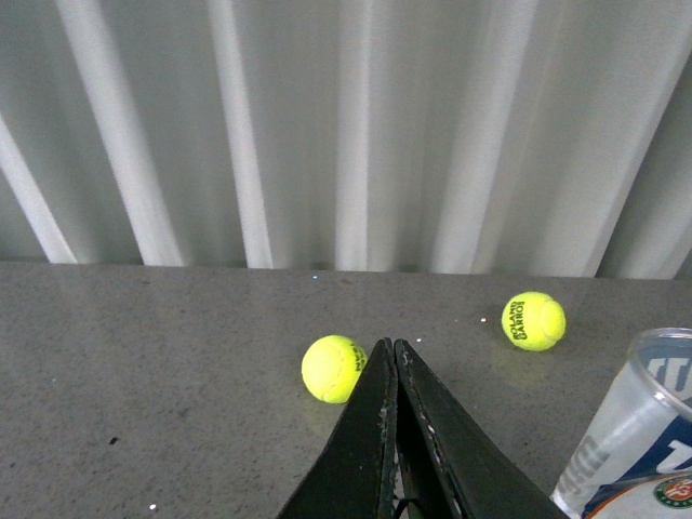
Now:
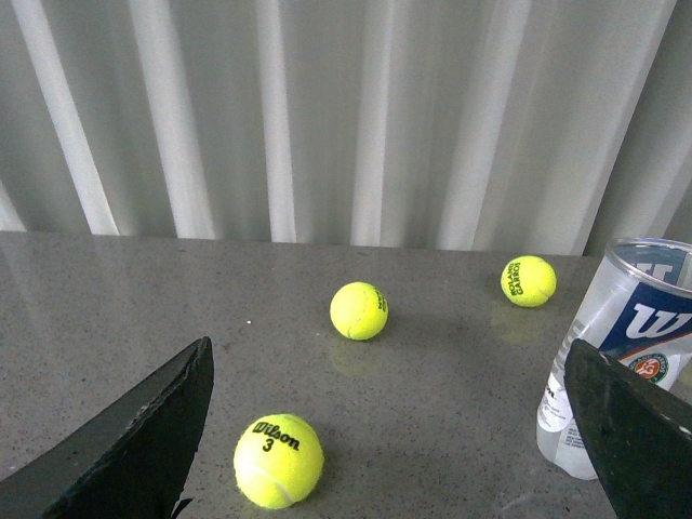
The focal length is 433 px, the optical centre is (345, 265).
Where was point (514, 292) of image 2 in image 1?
[516, 336]
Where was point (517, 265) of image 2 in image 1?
[520, 305]
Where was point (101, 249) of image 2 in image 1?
[54, 282]
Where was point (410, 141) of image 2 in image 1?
[398, 156]
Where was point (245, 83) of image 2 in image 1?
[204, 94]
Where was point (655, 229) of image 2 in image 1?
[680, 249]
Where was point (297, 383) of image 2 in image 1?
[261, 464]
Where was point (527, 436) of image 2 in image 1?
out of view
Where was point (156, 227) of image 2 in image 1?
[120, 250]
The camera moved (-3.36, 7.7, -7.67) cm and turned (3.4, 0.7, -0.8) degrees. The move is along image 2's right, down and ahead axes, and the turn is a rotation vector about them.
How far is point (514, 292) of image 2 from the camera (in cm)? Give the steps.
Same point in image 1: (516, 336)
Lens distortion: small
Without the rotation = (516, 336) rotated by (-3.4, -0.7, 0.8) degrees = (511, 365)
Parallax in y = 365 - 292 = 73 px
Pixels from centre = 365 - 265 = 100 px
Depth = (focal length * move down - pixels from centre * move ahead) / parallax = (433 * 7.7 - 100 * (-7.67)) / 73 = (3334.1 - (-767)) / 73 = 4101.1 / 73 = 56.2 cm
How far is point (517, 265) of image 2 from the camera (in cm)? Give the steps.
Same point in image 1: (520, 305)
Lens distortion: small
Without the rotation = (520, 305) rotated by (-3.4, -0.7, 0.8) degrees = (514, 333)
Parallax in y = 333 - 265 = 68 px
Pixels from centre = 333 - 265 = 68 px
Depth = (focal length * move down - pixels from centre * move ahead) / parallax = (433 * 7.7 - 68 * (-7.67)) / 68 = (3334.1 - (-521.56)) / 68 = 3855.66 / 68 = 56.7 cm
